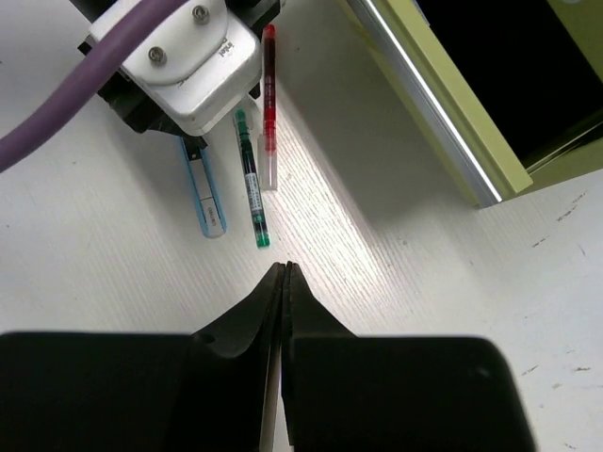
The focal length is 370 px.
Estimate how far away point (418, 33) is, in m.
0.17
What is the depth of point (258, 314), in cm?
9.3
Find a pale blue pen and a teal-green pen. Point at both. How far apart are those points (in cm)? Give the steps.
Pale blue pen: at (210, 214), depth ≈ 29.3 cm
Teal-green pen: at (254, 197), depth ≈ 29.1 cm
Offset in the image plane ≈ 3.8 cm
Depth offset = 29.3 − 29.1 = 0.2 cm
Distance = √(offset in the image plane² + depth offset²) = √(3.8² + 0.2²) = 3.8 cm
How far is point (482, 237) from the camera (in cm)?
30.5
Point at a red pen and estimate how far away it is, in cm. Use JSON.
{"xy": [267, 159], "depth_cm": 29.7}
